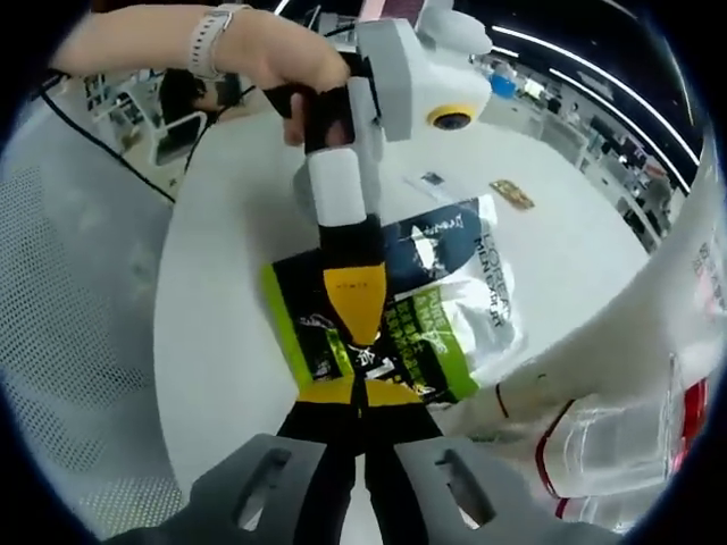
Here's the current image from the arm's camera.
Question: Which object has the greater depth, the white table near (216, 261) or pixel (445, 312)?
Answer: Farther: the white table near (216, 261)

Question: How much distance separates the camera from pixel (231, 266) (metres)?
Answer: Close to 0.16 m.

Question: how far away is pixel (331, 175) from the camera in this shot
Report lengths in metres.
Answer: 0.09 m, roughly.

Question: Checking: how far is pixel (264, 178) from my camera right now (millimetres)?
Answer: 226 mm, roughly.

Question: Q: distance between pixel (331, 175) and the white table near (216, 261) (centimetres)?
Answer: My estimate is 13 cm.

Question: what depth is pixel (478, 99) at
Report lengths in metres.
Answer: Somewhere near 0.09 m.

